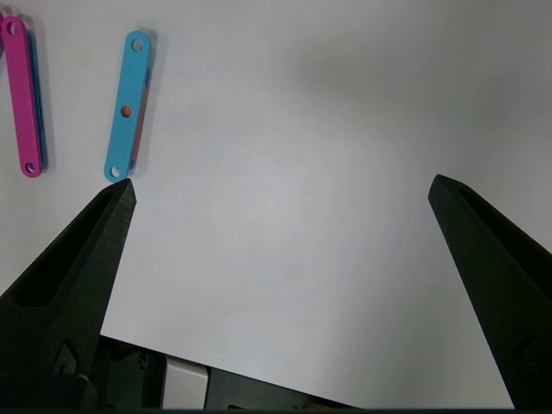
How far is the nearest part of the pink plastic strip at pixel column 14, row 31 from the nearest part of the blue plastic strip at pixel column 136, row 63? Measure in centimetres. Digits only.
6.3
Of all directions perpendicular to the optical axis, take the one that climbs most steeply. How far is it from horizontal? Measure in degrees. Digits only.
18
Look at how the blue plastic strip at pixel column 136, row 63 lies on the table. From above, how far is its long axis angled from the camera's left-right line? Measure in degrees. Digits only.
73
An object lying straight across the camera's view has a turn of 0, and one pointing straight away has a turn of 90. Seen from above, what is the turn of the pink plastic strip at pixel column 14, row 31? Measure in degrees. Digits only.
88
